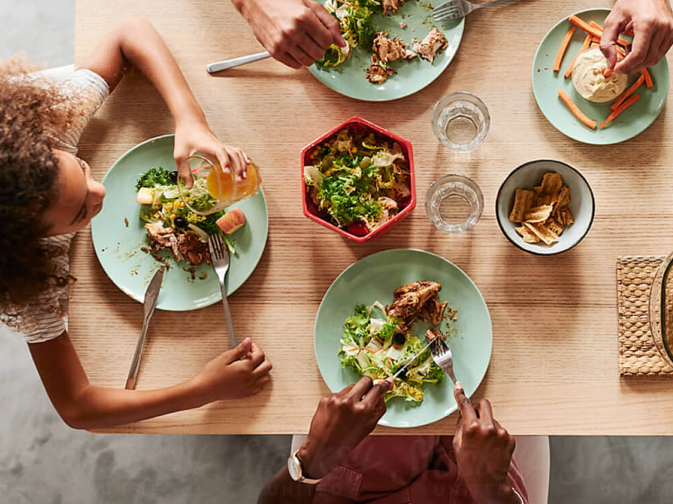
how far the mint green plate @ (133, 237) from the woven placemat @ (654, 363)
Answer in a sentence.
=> The estimated distance from the woven placemat @ (654, 363) to the mint green plate @ (133, 237) is 83.1 centimetres.
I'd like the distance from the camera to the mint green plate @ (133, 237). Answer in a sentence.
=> The range from the camera to the mint green plate @ (133, 237) is 117.3 centimetres.
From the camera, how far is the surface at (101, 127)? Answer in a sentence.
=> The surface at (101, 127) lies at roughly 120.3 centimetres from the camera.
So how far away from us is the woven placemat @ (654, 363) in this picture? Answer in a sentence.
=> Relative to the camera, the woven placemat @ (654, 363) sits at a depth of 114.3 centimetres.
